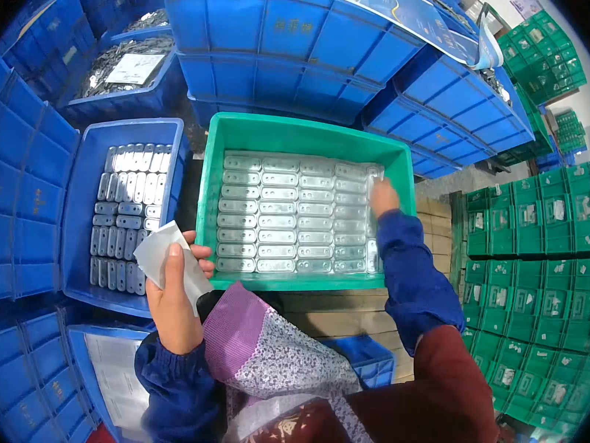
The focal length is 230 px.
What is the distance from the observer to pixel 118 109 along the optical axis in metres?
0.586

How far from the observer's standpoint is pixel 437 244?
2.893ft

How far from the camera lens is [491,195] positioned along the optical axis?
80.7cm

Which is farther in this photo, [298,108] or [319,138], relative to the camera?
[298,108]

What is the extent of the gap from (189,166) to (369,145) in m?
0.538

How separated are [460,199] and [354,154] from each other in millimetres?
833

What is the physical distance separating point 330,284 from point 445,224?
0.825 m

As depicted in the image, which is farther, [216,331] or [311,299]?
[311,299]

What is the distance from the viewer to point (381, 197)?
0.503 meters

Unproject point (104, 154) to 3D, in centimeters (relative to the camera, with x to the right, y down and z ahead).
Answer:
(-66.4, -24.9, 56.6)

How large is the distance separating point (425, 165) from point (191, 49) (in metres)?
0.863

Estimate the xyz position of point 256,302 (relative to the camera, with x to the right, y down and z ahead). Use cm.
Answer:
(-6.5, 13.6, 36.3)

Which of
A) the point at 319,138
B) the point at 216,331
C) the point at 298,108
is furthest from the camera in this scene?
the point at 298,108

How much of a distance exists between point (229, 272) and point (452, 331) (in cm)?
47.4

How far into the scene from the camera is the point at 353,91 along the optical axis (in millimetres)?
499

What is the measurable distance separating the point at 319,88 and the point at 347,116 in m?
0.167

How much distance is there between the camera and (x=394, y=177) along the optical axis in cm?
56.4

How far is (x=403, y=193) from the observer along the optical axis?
0.521 metres

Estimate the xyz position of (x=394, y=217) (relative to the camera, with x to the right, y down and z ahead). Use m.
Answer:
(0.200, -0.010, 0.430)

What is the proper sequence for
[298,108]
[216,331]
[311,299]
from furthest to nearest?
1. [311,299]
2. [298,108]
3. [216,331]

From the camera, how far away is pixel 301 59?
0.413 meters

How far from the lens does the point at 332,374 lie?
320 mm
